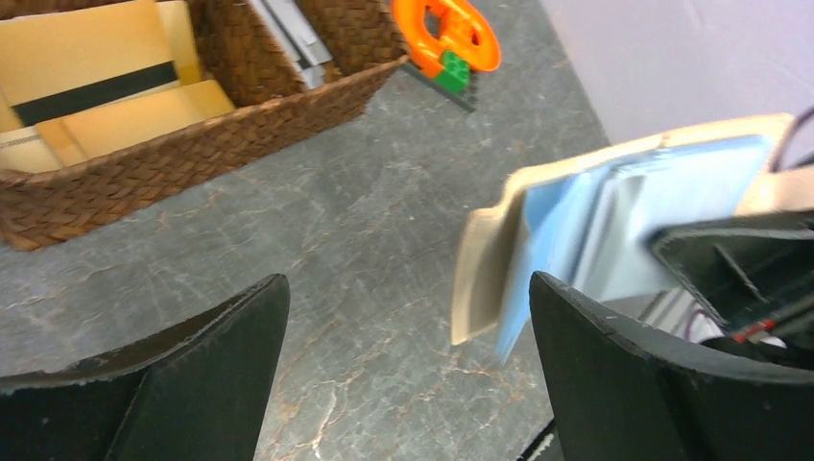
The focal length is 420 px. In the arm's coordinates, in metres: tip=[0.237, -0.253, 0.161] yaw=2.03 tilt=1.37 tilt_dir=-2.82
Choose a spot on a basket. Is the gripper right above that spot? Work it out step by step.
Basket: pixel (58, 204)
Spot straight below the gripper: (272, 346)
Gap right in the image ≈ -0.118 m
Gap up in the image ≈ 0.041 m
Image right, in the arm's axes = (cos(yaw), sin(yaw)) = (cos(2.03), sin(2.03)) = (-0.443, 0.896)
Image up, in the arm's axes = (-sin(yaw), cos(yaw)) = (-0.896, -0.443)
Move = gap right · image right + gap up · image up = -0.118 · (-0.443, 0.896) + 0.041 · (-0.896, -0.443) = (0.016, -0.124) m
New position = tip + move = (0.237, -0.253) + (0.016, -0.124) = (0.253, -0.377) m
Length of the move = √(0.016² + (-0.124)²) = 0.125 m
Lined up (within 0.02 m)? 0.125 ≥ 0.02, so no
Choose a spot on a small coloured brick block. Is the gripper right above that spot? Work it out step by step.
Small coloured brick block: pixel (453, 77)
Spot straight below the gripper: (272, 346)
Gap right in the image ≈ 0.132 m
Gap up in the image ≈ 0.277 m
Image right, in the arm's axes = (cos(yaw), sin(yaw)) = (cos(2.03), sin(2.03)) = (-0.443, 0.896)
Image up, in the arm's axes = (-sin(yaw), cos(yaw)) = (-0.896, -0.443)
Move = gap right · image right + gap up · image up = 0.132 · (-0.443, 0.896) + 0.277 · (-0.896, -0.443) = (-0.307, -0.004) m
New position = tip + move = (0.237, -0.253) + (-0.307, -0.004) = (-0.070, -0.257) m
Length of the move = √((-0.307)² + (-0.004)²) = 0.307 m
Lined up (within 0.02 m)? 0.307 ≥ 0.02, so no
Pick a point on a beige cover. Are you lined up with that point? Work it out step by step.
Beige cover: pixel (490, 230)
Spot straight below the gripper: (272, 346)
Gap right in the image ≈ 0.025 m
Gap up in the image ≈ 0.020 m
Image right, in the arm's axes = (cos(yaw), sin(yaw)) = (cos(2.03), sin(2.03)) = (-0.443, 0.896)
Image up, in the arm's axes = (-sin(yaw), cos(yaw)) = (-0.896, -0.443)
Move = gap right · image right + gap up · image up = 0.025 · (-0.443, 0.896) + 0.020 · (-0.896, -0.443) = (-0.029, 0.014) m
New position = tip + move = (0.237, -0.253) + (-0.029, 0.014) = (0.208, -0.239) m
Length of the move = √((-0.029)² + 0.014²) = 0.032 m
Lined up (within 0.02 m)? 0.032 ≥ 0.02, so no
